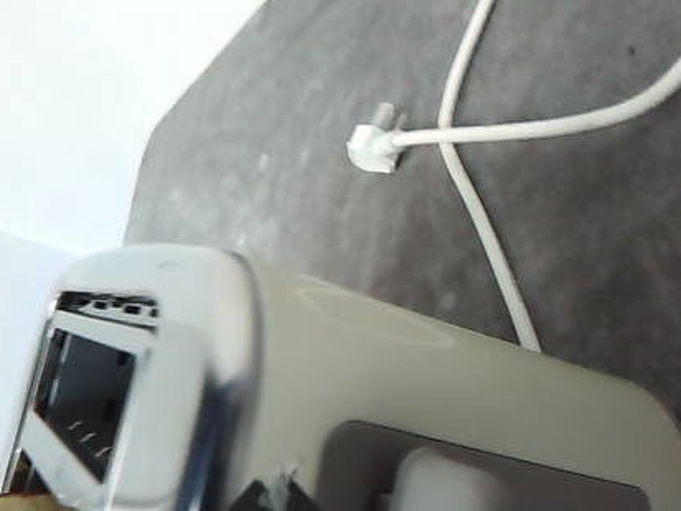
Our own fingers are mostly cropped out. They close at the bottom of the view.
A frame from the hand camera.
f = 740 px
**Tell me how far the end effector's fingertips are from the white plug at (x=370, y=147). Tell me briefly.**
I estimate 365 millimetres.

